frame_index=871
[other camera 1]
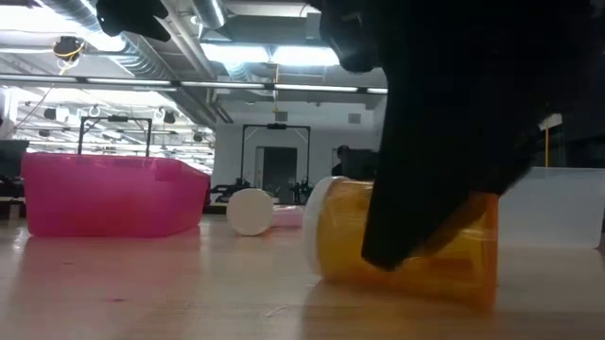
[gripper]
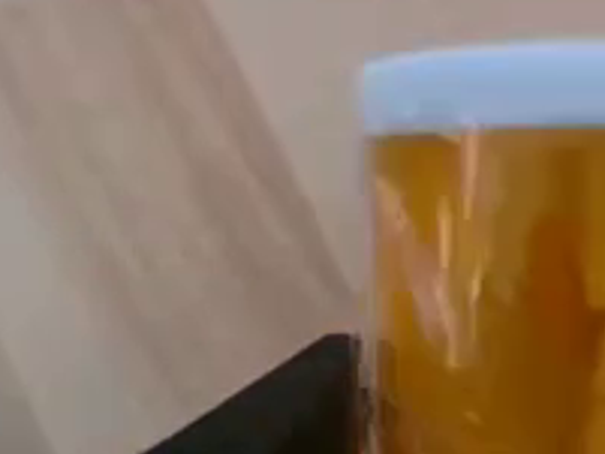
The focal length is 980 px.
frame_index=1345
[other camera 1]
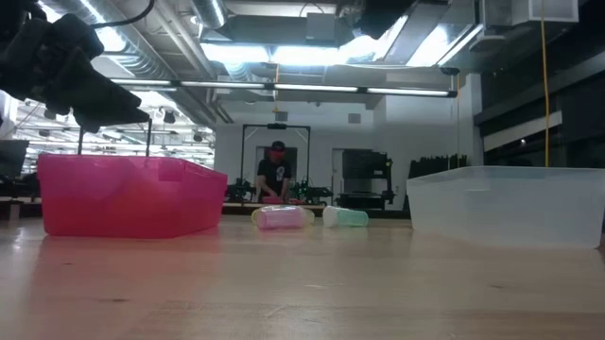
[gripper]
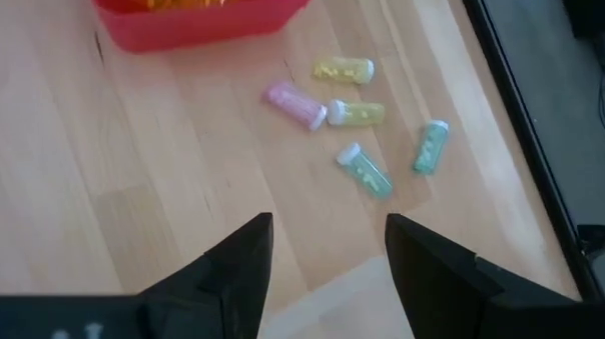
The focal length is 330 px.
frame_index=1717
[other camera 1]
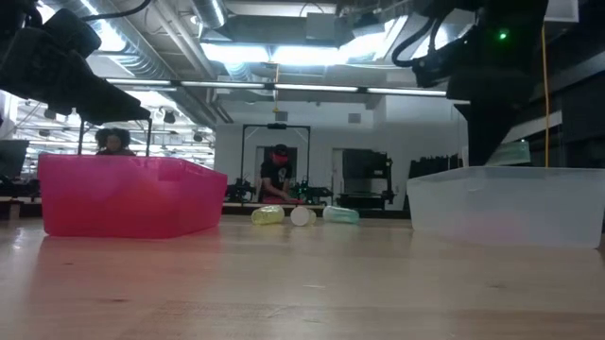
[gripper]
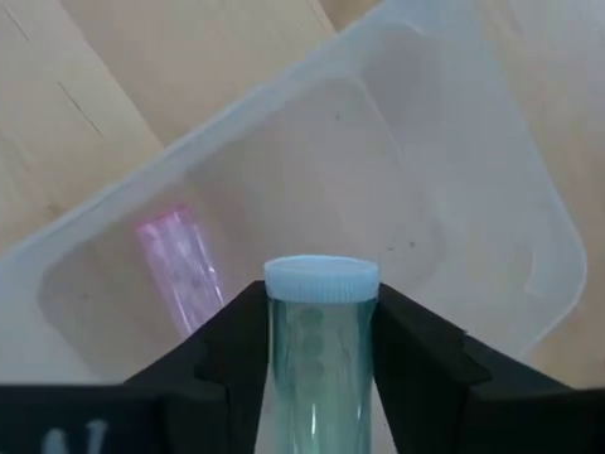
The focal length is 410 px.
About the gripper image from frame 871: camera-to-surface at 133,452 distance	134 millimeters
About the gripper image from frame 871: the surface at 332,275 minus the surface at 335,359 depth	29 millimeters
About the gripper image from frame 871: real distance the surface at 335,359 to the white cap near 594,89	36 millimeters
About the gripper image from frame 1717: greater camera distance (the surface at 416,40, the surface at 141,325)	The surface at 416,40
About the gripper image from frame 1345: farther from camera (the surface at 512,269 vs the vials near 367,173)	The surface at 512,269
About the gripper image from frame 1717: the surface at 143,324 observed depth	166 millimeters
